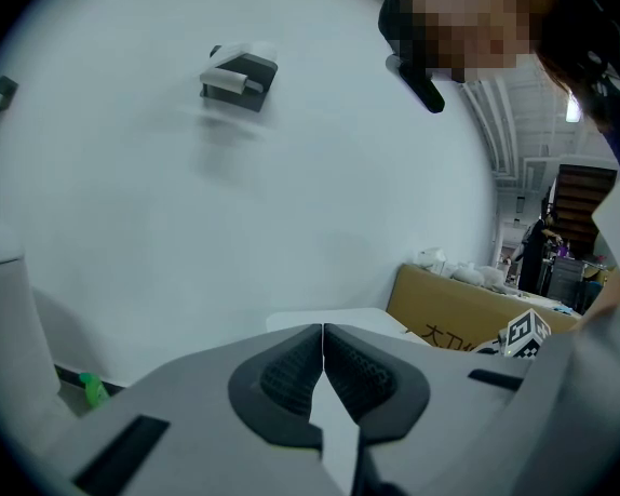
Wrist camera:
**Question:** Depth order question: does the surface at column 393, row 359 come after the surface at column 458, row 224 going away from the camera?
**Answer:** Nope

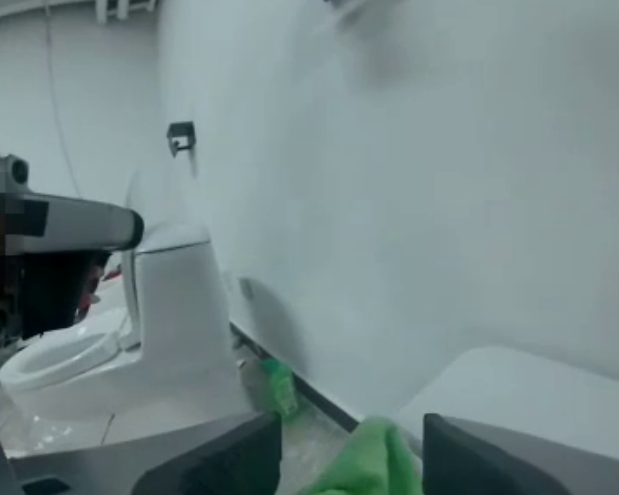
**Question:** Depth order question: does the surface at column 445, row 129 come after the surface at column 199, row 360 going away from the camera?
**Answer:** Nope

